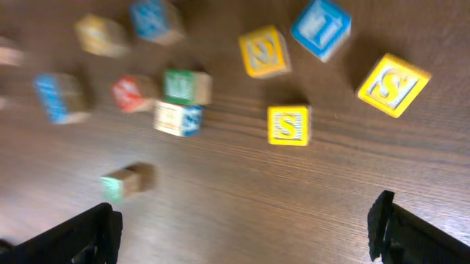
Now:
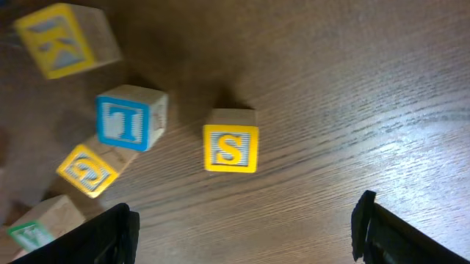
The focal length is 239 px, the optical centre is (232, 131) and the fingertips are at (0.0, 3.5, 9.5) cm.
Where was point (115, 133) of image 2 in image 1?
[309, 33]
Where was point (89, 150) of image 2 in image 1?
[276, 38]
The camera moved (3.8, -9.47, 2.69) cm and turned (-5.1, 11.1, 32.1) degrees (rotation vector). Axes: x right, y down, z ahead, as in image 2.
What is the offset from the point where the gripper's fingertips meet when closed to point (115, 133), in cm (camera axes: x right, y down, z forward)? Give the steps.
In image 1: (309, 33)
Lens distortion: small
Without the rotation = (309, 33) rotated by (5.1, -11.1, -32.1) degrees = (195, -4)
Disparity in y = -4 - 133 = -137 px
Pixels from centre = -4 - 131 = -135 px
Depth = (focal length * move down - pixels from centre * move ahead) / disparity = (239 * (-9.47) - (-135) * 2.69) / (-137) = (-2263.33 - (-363.15)) / (-137) = -1900.18 / (-137) = 13.9 cm
Right of the camera = (x - centre x) * depth / focal length = (115 - 232) * 13.9 / 239 = -6.8 cm
Down from the camera = (y - centre y) * depth / focal length = (133 - 131) * 13.9 / 239 = 0.1 cm
From the fingertips = (right, down, depth) - fingertips = (-6.8, 0.1, 13.9) - (0.0, 3.5, 9.5) = (-6.8, -3.4, 4.4) cm
Would closing now pinch that exact spot? no
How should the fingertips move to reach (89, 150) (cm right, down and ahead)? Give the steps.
In image 1: (276, 38)
Lens distortion: small
Without the rotation = (276, 38) rotated by (5.1, -11.1, -32.1) degrees = (168, 16)
Disparity in y = 16 - 150 = -134 px
Pixels from centre = 16 - 131 = -115 px
Depth = (focal length * move down - pixels from centre * move ahead) / disparity = (239 * (-9.47) - (-115) * 2.69) / (-134) = (-2263.33 - (-309.35)) / (-134) = -1953.98 / (-134) = 14.6 cm
Right of the camera = (x - centre x) * depth / focal length = (89 - 232) * 14.6 / 239 = -8.7 cm
Down from the camera = (y - centre y) * depth / focal length = (150 - 131) * 14.6 / 239 = 1.2 cm
From the fingertips = (right, down, depth) - fingertips = (-8.7, 1.2, 14.6) - (0.0, 3.5, 9.5) = (-8.7, -2.3, 5.1) cm
Would closing now pinch that exact spot? no
